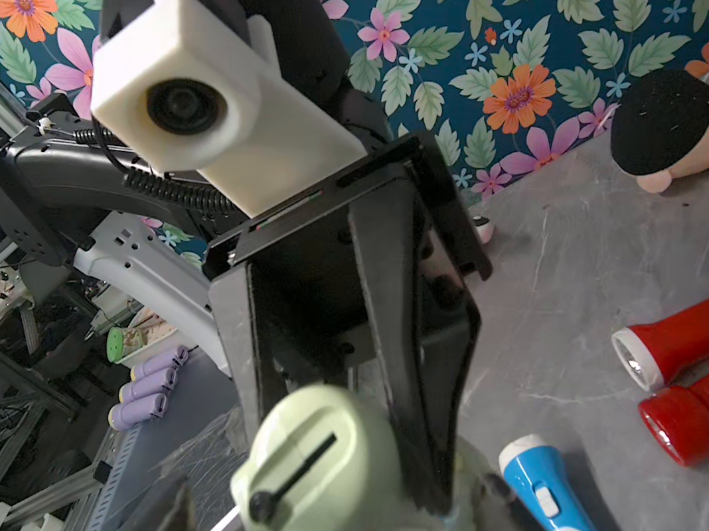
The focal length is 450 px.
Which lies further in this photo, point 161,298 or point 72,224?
point 161,298

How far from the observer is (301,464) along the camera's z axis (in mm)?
92

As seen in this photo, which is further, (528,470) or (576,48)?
(576,48)

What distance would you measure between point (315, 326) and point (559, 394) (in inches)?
13.30

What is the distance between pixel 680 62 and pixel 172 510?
785mm

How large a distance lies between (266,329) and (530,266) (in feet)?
1.538

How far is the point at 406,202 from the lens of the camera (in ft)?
0.455

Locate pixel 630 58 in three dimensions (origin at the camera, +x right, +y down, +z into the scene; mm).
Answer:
(373, -264, 626)

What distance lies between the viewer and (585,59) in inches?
24.63

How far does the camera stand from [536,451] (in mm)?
367

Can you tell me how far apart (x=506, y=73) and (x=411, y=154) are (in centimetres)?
55.9

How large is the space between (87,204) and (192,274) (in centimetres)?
14.7

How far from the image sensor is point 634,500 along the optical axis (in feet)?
1.152

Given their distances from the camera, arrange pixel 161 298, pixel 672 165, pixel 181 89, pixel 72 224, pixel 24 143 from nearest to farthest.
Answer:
pixel 181 89 → pixel 24 143 → pixel 72 224 → pixel 161 298 → pixel 672 165

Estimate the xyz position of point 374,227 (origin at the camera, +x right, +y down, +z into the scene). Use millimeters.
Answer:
(6, -11, 138)

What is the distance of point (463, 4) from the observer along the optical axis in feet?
1.916

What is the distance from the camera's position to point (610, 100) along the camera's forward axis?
0.658 metres

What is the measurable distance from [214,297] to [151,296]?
1.022ft

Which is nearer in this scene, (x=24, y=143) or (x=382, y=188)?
(x=382, y=188)

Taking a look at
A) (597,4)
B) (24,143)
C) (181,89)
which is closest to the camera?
(181,89)

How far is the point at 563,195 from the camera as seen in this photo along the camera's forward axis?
60.6 centimetres

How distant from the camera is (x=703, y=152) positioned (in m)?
0.449

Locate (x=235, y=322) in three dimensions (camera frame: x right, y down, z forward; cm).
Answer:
(-4.1, 1.8, 15.2)
